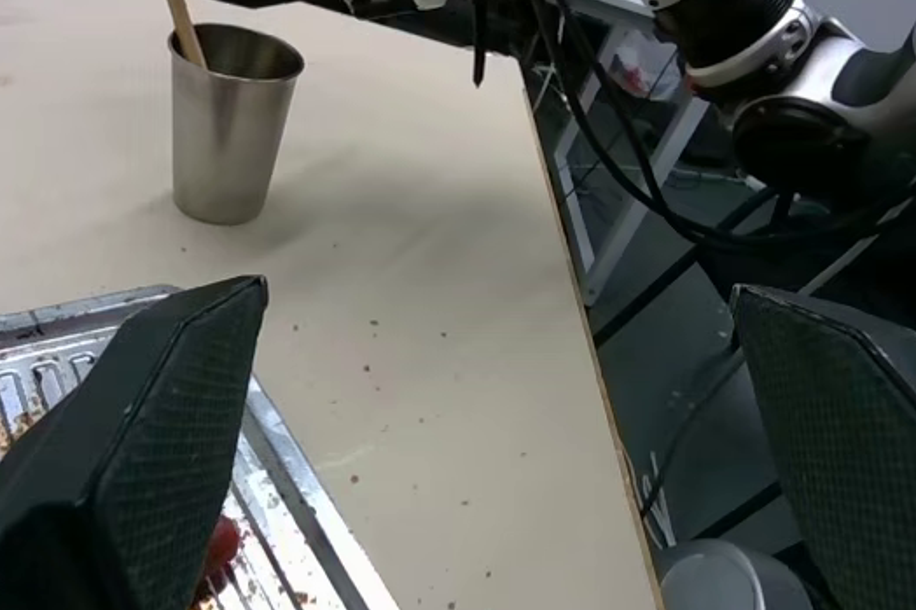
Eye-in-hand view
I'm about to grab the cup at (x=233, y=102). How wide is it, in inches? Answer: Maybe 2.1 in.
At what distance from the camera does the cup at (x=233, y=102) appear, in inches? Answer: Estimated at 12.3 in.
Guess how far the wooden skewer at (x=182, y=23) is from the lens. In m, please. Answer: Roughly 0.304 m from the viewpoint.
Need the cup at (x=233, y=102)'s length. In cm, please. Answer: My estimate is 9.9 cm.
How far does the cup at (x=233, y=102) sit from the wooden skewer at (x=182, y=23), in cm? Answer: Around 4.0 cm, point to point.
